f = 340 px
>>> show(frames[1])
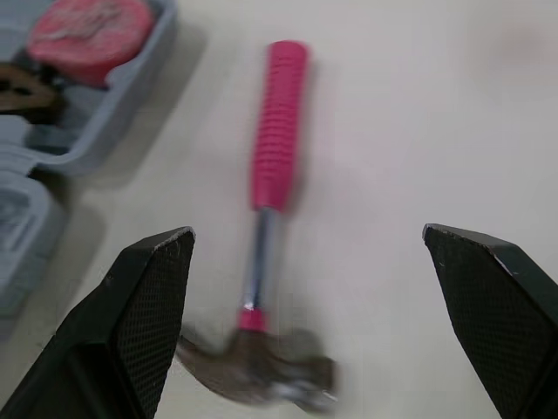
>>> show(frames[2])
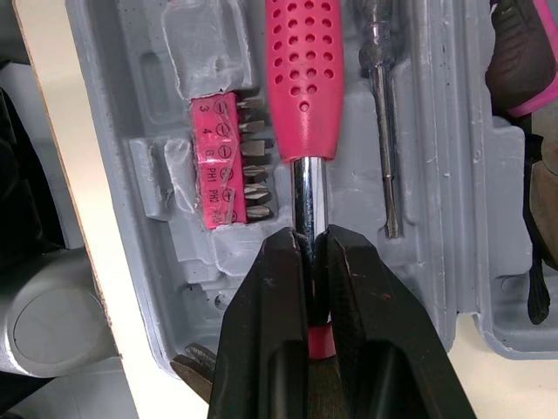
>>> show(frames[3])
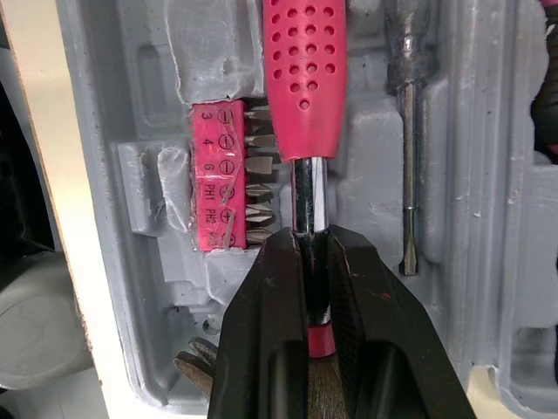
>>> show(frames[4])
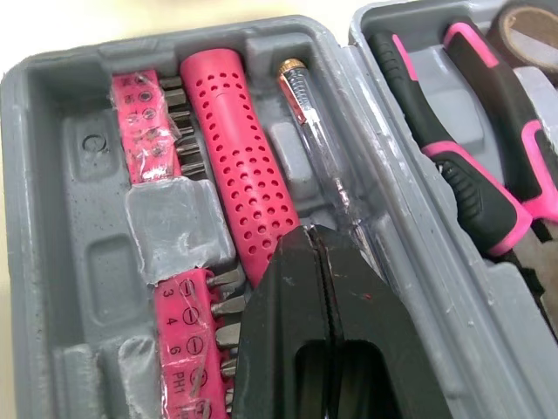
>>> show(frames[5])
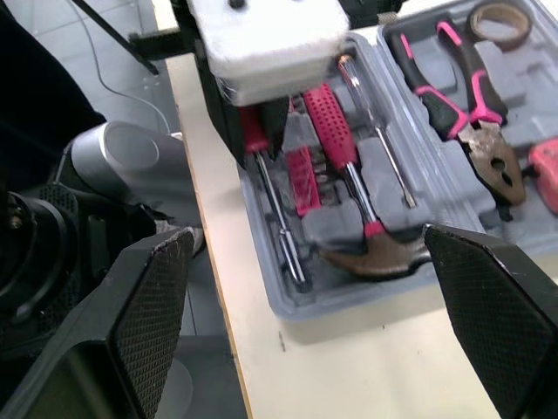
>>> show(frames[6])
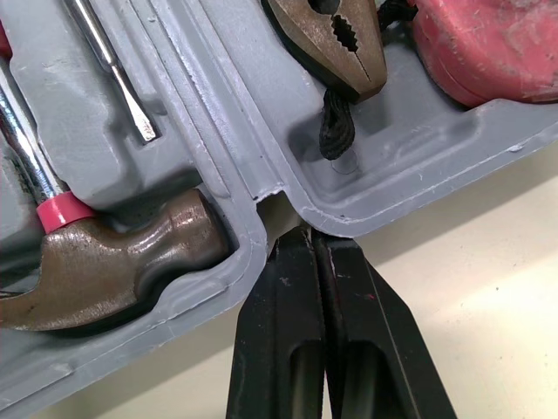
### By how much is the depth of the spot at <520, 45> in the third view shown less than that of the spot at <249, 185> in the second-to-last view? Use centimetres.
14.2 cm

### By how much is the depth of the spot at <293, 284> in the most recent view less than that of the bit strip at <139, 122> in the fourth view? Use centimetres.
4.7 cm

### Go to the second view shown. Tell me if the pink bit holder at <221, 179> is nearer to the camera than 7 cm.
no

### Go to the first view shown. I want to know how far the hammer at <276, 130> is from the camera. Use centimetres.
about 17.3 cm

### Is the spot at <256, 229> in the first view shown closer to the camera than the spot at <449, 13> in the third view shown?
no

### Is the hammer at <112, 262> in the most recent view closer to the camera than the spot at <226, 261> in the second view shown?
yes

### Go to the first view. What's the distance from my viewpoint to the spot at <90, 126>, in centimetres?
about 15.7 cm

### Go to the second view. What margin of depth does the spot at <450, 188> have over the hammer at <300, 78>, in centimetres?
about 2.4 cm

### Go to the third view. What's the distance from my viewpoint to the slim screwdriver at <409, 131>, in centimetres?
about 10.3 cm

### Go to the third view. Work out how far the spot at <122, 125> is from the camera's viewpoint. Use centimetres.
about 11.3 cm

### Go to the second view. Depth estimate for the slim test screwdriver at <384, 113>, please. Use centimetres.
about 11.7 cm

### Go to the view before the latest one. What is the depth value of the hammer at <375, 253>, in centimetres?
about 20.0 cm

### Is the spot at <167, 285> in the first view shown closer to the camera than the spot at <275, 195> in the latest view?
yes

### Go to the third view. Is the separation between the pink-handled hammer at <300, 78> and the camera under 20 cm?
yes

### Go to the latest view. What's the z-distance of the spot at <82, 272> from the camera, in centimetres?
about 8.9 cm

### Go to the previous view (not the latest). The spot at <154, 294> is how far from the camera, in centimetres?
about 7.1 cm

